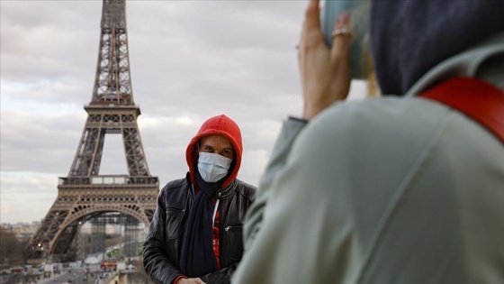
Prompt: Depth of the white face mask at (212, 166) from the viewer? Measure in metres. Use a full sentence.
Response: The image puts the white face mask at (212, 166) at a depth of 4.39 m.

